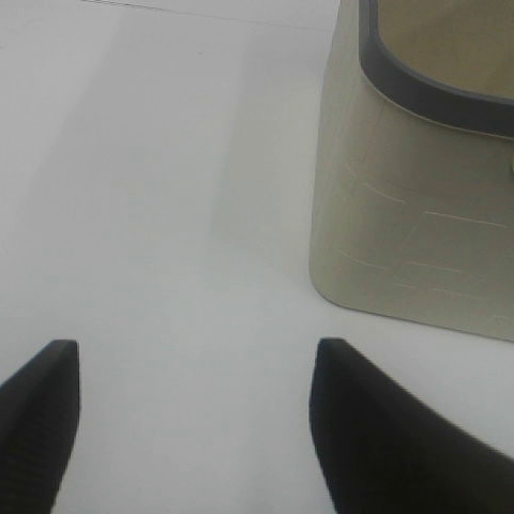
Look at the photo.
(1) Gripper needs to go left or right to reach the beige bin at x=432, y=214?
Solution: right
